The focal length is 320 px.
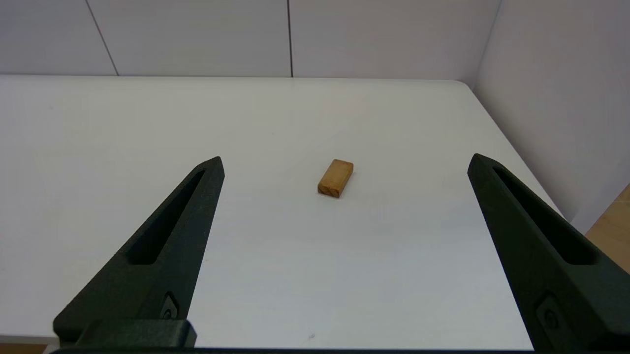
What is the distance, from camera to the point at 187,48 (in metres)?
0.613

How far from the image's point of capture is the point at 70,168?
1.384 ft

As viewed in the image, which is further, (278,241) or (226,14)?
(226,14)

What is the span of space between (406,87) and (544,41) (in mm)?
233

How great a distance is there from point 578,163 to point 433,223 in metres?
0.204

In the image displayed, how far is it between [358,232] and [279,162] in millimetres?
156

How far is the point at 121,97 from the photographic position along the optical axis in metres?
0.594

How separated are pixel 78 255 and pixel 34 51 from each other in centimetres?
57.2

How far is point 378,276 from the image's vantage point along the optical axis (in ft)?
0.962

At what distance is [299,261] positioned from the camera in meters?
0.306

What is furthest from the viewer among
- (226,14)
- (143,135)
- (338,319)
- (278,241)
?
(226,14)

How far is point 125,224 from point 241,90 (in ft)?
1.177

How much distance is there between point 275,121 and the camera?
523 millimetres

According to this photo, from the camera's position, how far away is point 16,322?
10.24 inches

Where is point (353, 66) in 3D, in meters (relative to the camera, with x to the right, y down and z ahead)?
(0.074, -0.222, 0.624)

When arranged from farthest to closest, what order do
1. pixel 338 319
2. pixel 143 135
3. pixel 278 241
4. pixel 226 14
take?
pixel 226 14
pixel 143 135
pixel 278 241
pixel 338 319

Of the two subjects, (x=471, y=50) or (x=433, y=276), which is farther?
(x=471, y=50)

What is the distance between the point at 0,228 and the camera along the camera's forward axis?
0.338 meters

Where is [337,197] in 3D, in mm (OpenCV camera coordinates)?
(26, 22, 375)

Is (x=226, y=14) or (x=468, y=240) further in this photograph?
(x=226, y=14)

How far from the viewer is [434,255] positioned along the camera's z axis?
12.23 inches

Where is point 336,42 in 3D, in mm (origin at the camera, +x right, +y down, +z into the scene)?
(39, -257, 595)

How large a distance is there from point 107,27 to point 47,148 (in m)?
0.279
